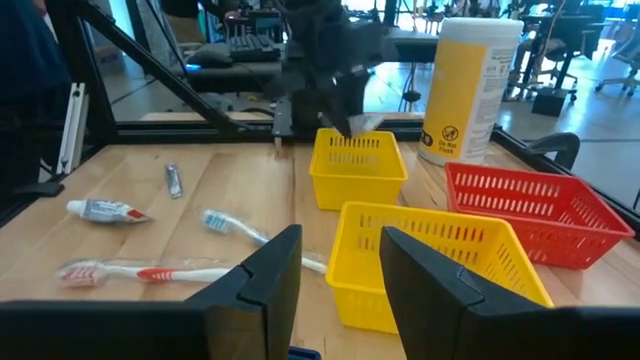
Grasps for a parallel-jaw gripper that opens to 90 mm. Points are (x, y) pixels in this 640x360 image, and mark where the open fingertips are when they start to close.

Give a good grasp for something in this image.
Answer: [[97, 234], [133, 205]]

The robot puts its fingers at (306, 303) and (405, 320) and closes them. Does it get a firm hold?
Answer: Yes

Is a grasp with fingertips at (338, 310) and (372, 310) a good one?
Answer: No

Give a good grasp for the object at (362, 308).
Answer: [[308, 309], [402, 312]]

